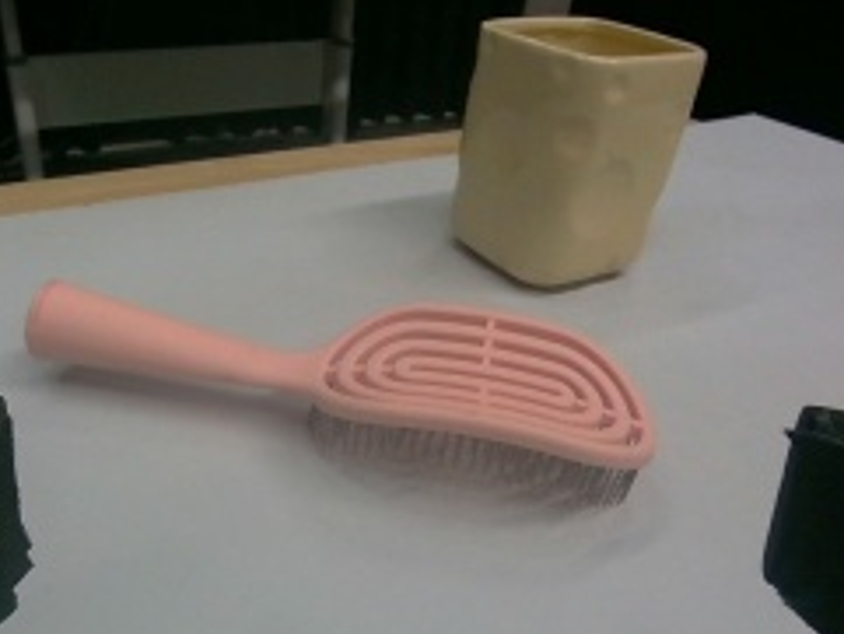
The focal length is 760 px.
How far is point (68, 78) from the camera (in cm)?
162.6
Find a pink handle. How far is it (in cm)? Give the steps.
Position in the image: (92, 331)
Edges: (28, 312), (307, 395)
Apparent size = √((307 - 28)² + (395 - 312)²) = 291 px
Physical size ≈ 10.5 cm
Distance = focal length · physical size / apparent size = 760 · 10.5 / 291 = 27.4 cm
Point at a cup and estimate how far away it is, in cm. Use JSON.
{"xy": [583, 78], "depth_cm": 31.6}
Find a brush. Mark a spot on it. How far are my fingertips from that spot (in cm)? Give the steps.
Where the fingertips would meet: at (386, 453), depth ≈ 11.4 cm
Brush: at (467, 394), depth ≈ 24.8 cm
Forward = object depth - fingertip depth = 24.8 - 11.4 = 13.4 cm
Right of the fingertips ≈ 3.8 cm
Down from the fingertips ≈ -1.1 cm
Straight-line distance = √(forward² + right² + down²) = √(13.4² + 3.8² + (-1.1)²) = 14.0 cm
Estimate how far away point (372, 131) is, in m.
2.279
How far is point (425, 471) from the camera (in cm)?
26.6
